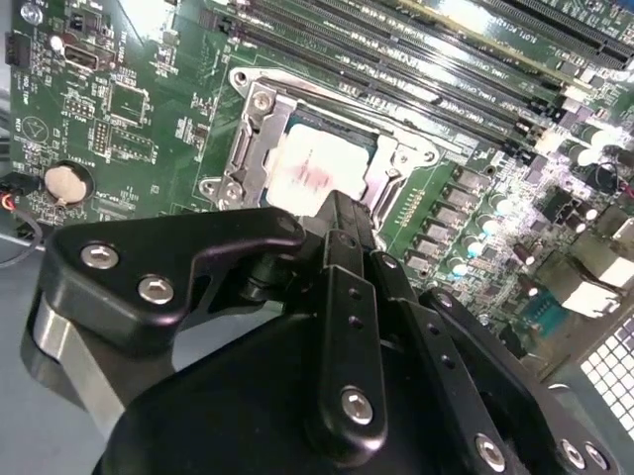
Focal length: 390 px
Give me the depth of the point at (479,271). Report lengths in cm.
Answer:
Roughly 22.4 centimeters
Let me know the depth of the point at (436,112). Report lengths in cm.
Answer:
Roughly 17.9 centimeters
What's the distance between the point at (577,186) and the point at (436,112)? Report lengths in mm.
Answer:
Roughly 86 millimeters
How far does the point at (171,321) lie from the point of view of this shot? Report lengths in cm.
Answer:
Roughly 7.0 centimeters
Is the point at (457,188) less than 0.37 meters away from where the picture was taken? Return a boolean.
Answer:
True
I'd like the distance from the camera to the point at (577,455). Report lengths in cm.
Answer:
Roughly 8.0 centimeters
